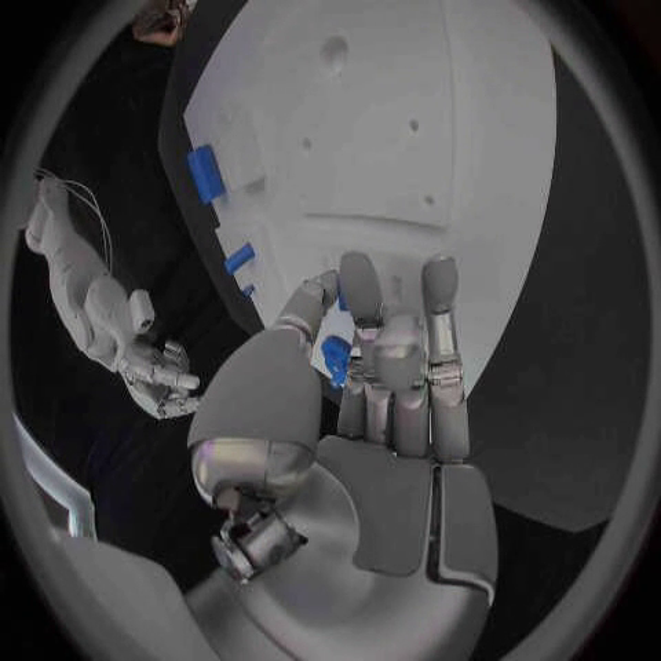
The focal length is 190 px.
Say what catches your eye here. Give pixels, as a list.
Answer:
- board (413, 124)

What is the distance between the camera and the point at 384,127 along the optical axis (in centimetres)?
7.7

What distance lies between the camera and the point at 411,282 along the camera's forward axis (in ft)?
0.389

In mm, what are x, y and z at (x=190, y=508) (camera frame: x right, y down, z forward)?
(-576, 570, 498)

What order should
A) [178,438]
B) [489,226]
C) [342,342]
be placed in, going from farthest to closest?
[178,438] > [342,342] > [489,226]

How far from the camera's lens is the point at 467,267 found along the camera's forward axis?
9.5 cm

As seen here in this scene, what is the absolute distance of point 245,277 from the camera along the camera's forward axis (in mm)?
258

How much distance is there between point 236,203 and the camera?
7.49 inches

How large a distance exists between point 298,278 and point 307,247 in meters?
0.042

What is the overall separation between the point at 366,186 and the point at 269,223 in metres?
0.115

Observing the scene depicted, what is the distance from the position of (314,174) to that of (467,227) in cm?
10.3

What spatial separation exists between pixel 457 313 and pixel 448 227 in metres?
0.048

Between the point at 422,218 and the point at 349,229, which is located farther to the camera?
the point at 349,229

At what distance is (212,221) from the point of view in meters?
0.272

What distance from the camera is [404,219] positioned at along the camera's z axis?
99 millimetres

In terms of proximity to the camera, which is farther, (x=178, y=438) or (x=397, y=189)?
(x=178, y=438)

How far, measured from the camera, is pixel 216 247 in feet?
1.011

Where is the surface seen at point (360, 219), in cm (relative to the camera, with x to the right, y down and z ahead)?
(1.8, -6.1, 11.9)
